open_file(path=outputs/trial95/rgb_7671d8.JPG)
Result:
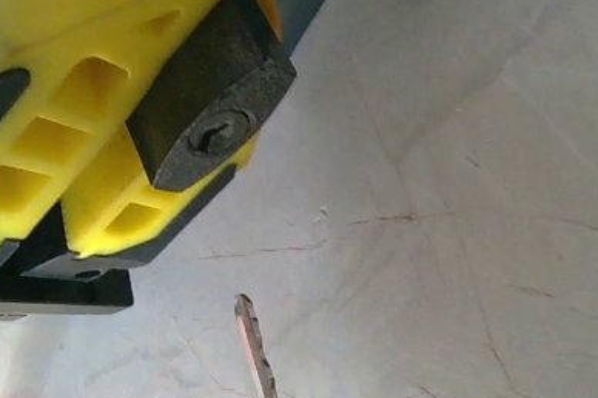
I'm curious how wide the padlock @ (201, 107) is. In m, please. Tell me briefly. Approximately 0.019m.
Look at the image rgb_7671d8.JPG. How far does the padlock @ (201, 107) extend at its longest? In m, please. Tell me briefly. It's about 0.032m long.
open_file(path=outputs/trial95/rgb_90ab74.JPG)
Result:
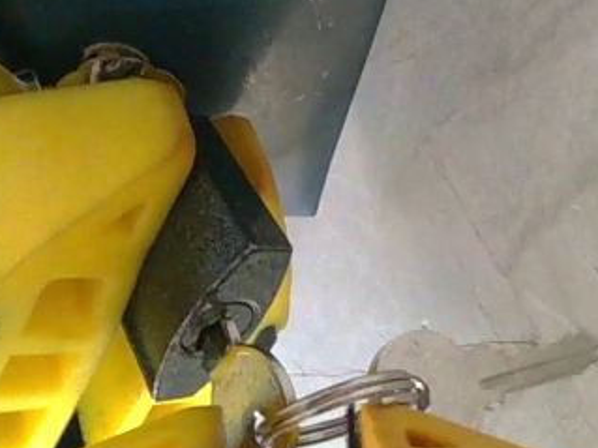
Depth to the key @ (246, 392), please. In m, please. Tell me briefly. 0.095m or so.
